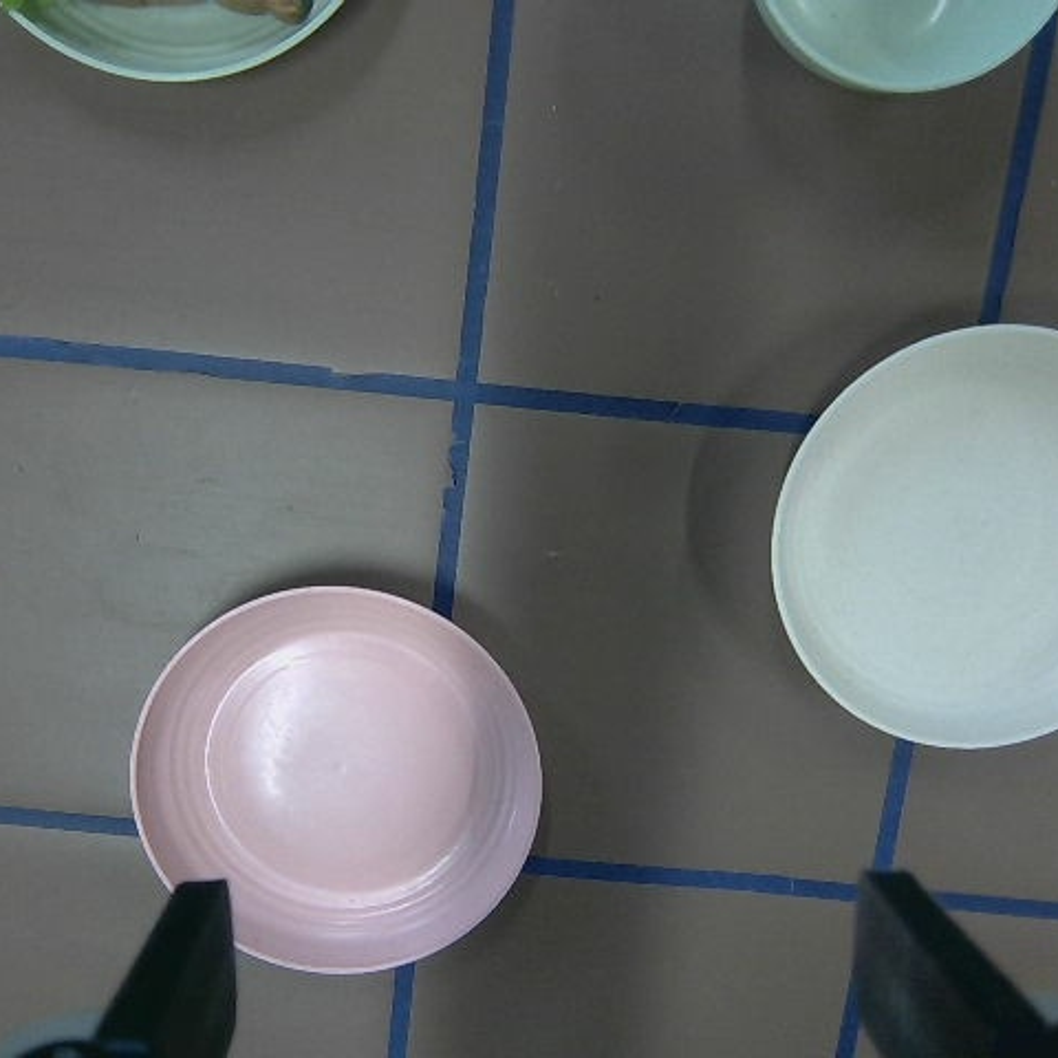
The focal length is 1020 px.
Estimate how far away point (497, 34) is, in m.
0.46
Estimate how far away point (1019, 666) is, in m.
0.51
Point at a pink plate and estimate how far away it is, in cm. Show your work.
Position in the image: (336, 759)
Edge pixels: (195, 637), (479, 921)
Size in pixels = √((479 − 195)² + (921 − 637)²) = 402 px
True size ≈ 20.1 cm
Distance from the camera = focal length × true size ÷ size in pixels = 1020 × 20.1 ÷ 402 = 51.0 cm
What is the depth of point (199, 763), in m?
0.52
